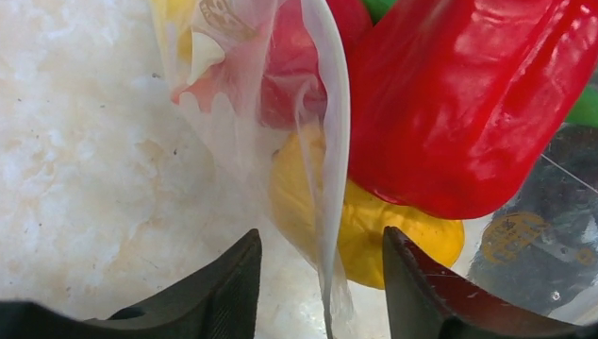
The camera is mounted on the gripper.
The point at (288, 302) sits 12 inches from the camera.
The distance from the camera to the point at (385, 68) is 5 inches.
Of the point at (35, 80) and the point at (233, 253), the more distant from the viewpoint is the point at (35, 80).
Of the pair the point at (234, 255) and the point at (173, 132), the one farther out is the point at (173, 132).
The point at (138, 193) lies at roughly 12 inches from the camera.
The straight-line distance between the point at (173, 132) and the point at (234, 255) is 9 inches.
